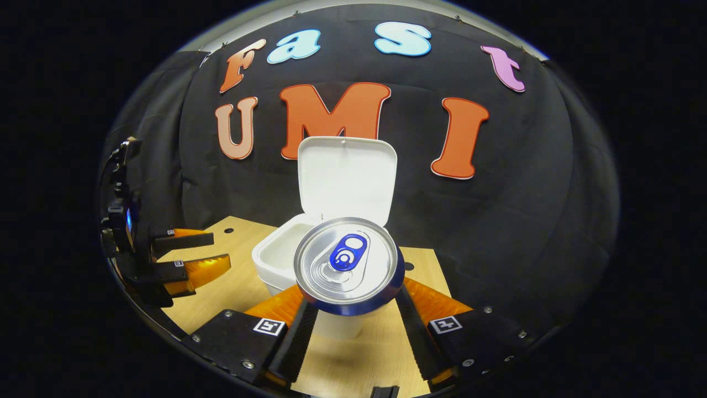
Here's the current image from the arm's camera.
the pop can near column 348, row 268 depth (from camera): 94 mm
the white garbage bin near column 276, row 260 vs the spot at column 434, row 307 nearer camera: The spot at column 434, row 307
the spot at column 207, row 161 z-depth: 648 mm
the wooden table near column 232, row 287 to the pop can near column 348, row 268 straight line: 564 mm
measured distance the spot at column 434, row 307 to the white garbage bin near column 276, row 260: 267 mm
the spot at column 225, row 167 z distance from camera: 667 mm
